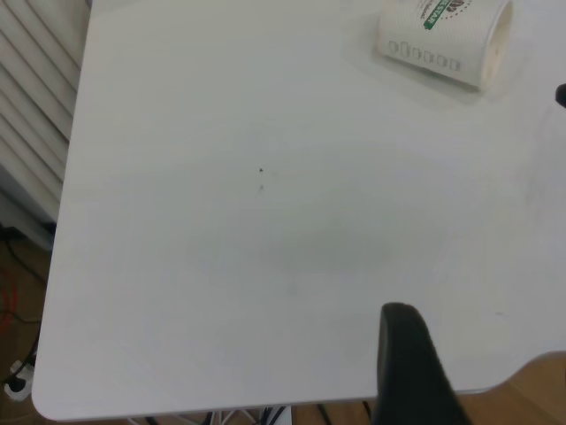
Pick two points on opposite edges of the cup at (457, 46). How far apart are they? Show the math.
Physical span ≈ 13.4 cm
Edges: (377, 46), (504, 46)
Apparent span = 504 − 377 = 127 px
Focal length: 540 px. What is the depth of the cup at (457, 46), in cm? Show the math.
Distance from the camera = focal length × physical span ÷ apparent span = 540 × 13.4 ÷ 127 = 57.0 cm
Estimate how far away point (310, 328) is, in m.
0.481
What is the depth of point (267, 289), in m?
0.501
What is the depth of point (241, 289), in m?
0.504
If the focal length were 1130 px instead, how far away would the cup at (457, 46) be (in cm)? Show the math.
Distance from the camera = focal length × physical span ÷ apparent span = 1130 × 13.4 ÷ 127 = 119.2 cm
